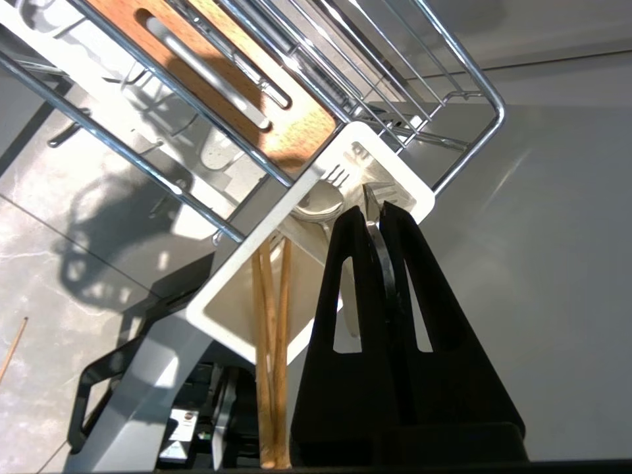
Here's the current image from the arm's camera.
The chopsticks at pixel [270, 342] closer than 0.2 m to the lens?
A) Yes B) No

B

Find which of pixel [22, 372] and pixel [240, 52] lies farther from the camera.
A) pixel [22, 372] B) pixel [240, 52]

A

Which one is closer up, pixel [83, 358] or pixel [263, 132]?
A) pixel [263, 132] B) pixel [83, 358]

A

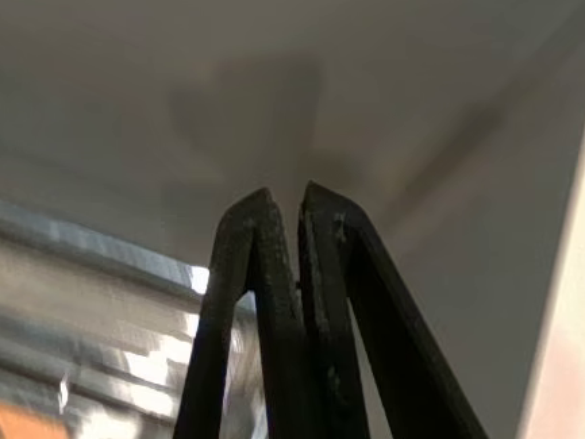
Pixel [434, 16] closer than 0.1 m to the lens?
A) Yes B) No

B

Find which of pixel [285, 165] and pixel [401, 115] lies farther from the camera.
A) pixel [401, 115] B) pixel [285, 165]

B

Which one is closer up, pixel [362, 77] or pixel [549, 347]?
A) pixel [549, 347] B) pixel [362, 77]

A

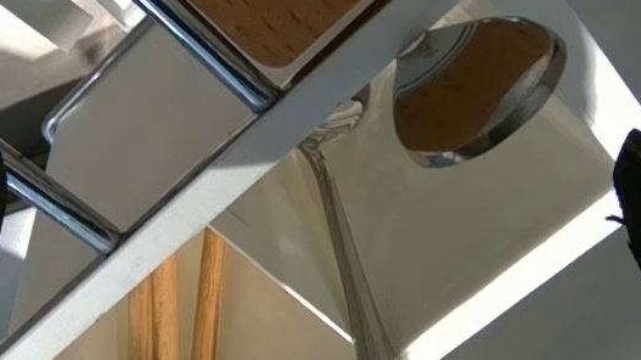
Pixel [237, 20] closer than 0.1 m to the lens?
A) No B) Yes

A

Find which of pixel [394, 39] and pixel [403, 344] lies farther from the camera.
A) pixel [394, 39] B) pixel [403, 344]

B

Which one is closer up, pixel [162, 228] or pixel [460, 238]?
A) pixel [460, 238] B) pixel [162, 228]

B

